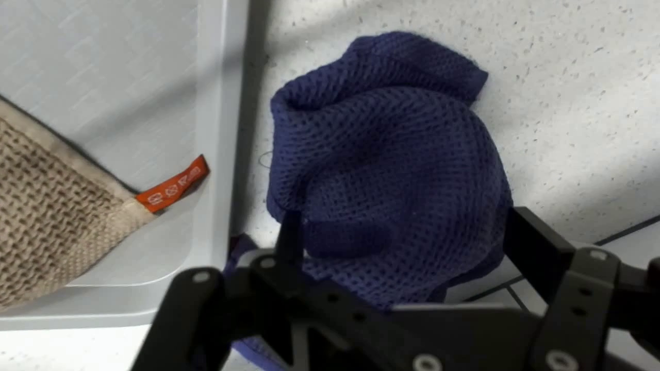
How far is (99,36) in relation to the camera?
15.8 cm

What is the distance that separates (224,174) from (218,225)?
32 millimetres

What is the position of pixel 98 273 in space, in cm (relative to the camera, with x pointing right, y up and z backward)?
(-13.8, -5.4, -22.0)

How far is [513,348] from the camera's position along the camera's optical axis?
80mm

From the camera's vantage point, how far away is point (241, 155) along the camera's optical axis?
0.201 m

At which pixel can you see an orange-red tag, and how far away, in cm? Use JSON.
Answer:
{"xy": [172, 186], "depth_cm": 19.6}

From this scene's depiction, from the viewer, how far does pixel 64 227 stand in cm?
18.9

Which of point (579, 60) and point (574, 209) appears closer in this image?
point (579, 60)

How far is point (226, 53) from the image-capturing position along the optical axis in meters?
0.157

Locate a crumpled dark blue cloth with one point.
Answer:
(392, 139)

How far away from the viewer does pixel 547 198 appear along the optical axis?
264 millimetres

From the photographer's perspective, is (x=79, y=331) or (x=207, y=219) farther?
(x=79, y=331)

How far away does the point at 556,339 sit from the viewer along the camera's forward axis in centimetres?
7.4

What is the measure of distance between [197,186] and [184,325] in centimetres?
11.9

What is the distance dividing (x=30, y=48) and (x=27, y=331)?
0.599 ft

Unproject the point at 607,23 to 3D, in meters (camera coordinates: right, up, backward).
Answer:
(0.148, 0.085, -0.203)

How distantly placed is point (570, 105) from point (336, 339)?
0.715 feet

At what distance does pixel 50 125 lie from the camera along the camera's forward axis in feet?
0.567

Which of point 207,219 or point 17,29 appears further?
point 207,219
